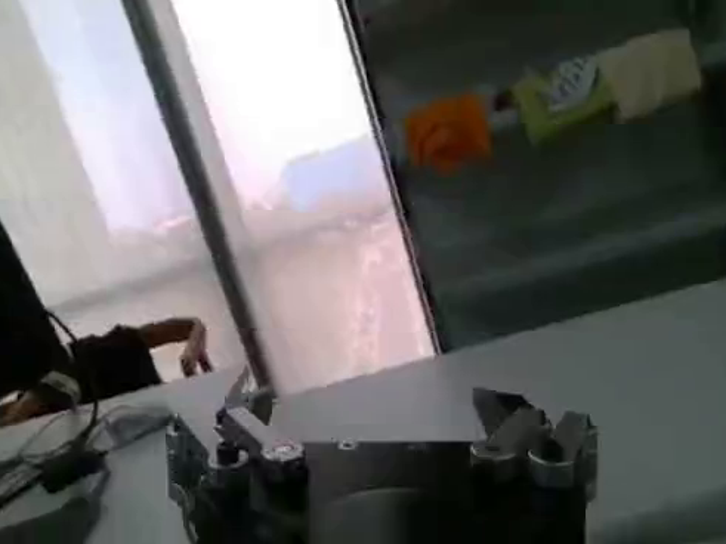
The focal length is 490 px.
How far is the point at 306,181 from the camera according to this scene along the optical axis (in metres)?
1.739

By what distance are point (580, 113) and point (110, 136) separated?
157.6 centimetres

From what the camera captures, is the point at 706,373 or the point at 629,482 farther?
the point at 706,373

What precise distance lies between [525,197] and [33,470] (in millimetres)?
1378

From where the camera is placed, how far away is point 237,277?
183.8cm

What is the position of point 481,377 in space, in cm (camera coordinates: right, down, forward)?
(13.9, 12.5, 57.9)

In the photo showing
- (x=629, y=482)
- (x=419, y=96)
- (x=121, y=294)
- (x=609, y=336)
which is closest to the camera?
(x=629, y=482)

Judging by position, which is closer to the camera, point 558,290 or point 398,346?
point 558,290

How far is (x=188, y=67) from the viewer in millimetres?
1692

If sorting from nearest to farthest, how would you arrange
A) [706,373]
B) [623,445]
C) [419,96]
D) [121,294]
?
[623,445], [706,373], [419,96], [121,294]

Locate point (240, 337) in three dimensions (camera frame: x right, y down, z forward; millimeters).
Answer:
(-481, 257, 1888)

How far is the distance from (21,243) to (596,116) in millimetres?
2032

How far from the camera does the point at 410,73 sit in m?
1.469

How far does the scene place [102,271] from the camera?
1879 mm

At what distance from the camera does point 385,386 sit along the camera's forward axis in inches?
24.92

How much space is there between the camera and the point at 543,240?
4.412 ft

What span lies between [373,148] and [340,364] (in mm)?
814

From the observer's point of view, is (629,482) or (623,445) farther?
(623,445)

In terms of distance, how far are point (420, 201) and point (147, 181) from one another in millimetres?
1031

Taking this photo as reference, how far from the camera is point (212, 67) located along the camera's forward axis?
66.38 inches

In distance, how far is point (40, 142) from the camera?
1783 mm

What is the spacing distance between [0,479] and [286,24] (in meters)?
1.500

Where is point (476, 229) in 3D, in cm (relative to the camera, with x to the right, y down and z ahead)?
(35.2, -13.0, 153.2)
